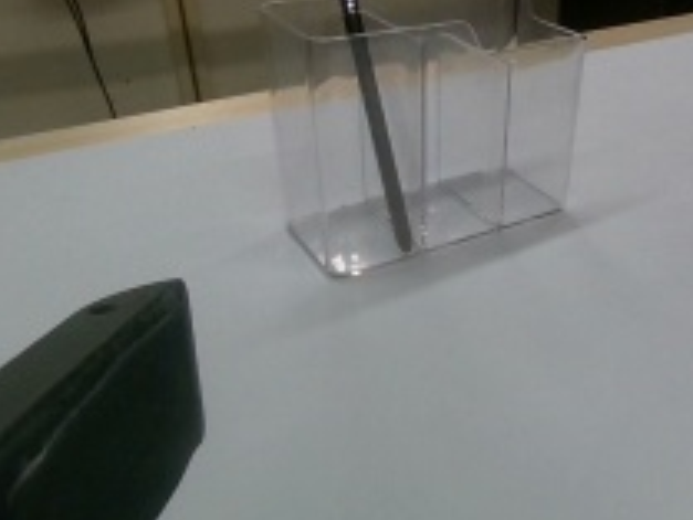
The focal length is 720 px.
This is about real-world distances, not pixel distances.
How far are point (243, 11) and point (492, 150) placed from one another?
1.373 meters

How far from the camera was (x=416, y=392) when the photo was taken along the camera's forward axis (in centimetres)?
24.6

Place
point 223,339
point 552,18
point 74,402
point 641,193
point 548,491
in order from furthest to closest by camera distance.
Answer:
1. point 552,18
2. point 641,193
3. point 223,339
4. point 548,491
5. point 74,402

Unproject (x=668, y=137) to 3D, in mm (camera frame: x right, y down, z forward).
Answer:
(196, -75, 414)

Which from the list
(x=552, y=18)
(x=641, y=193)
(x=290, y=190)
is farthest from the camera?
(x=552, y=18)

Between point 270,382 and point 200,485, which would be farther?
point 270,382

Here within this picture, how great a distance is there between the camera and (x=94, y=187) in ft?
1.287

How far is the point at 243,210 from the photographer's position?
364 mm

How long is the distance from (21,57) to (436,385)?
1.356 metres

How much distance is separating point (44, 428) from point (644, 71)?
0.537 m

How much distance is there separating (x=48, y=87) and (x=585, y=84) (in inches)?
47.09

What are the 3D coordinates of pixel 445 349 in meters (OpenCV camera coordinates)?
(0.037, 0.033, 0.264)

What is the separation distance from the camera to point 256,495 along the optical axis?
216 mm

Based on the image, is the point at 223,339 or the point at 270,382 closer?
the point at 270,382

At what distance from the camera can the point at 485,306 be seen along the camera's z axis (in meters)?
0.285

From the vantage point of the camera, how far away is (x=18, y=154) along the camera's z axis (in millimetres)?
487

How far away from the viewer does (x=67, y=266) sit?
12.96 inches

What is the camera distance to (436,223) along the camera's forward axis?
31.2cm

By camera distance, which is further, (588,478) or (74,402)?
(588,478)

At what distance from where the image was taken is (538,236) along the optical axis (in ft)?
1.068

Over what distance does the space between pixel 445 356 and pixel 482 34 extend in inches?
6.38

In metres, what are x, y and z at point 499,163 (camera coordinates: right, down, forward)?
(0.068, -0.042, 0.310)

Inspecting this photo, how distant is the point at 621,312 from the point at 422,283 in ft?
0.270
